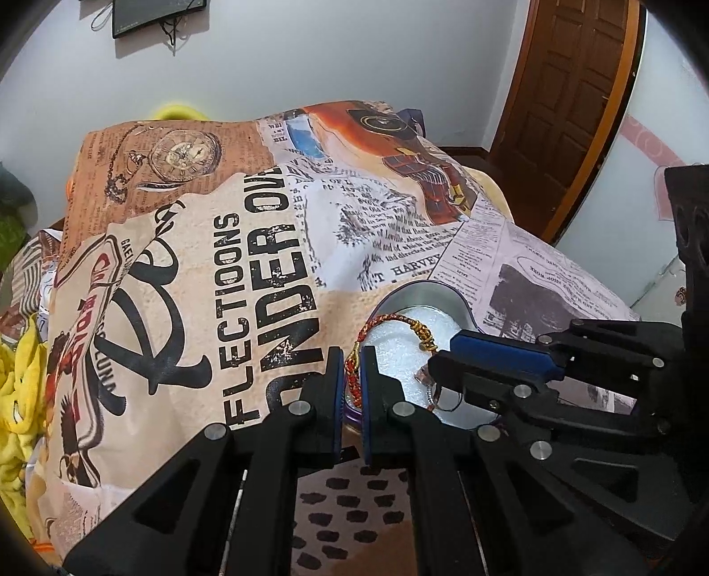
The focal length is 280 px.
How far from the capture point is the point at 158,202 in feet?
0.941

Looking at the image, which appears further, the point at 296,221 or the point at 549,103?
the point at 549,103

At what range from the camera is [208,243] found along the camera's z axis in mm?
201

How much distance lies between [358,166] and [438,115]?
1.478 metres

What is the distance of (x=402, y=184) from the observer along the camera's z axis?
1.042 feet

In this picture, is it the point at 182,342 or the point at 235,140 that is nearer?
the point at 182,342

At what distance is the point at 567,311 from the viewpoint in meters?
0.192

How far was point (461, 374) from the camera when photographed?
0.345 feet

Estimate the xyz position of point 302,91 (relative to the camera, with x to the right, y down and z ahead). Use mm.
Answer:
(-244, -924, 1033)

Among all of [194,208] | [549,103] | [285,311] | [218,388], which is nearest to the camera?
[218,388]

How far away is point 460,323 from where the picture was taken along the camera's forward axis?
0.164 metres

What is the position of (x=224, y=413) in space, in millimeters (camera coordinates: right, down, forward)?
(-74, 72, 132)

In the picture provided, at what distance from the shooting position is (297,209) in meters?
0.240

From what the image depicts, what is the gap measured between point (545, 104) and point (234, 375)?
2069mm

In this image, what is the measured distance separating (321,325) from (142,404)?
12.7 centimetres

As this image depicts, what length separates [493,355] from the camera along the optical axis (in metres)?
0.111

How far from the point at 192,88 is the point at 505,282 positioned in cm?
129.7

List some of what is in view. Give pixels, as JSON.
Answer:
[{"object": "bracelet", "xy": [390, 319]}]
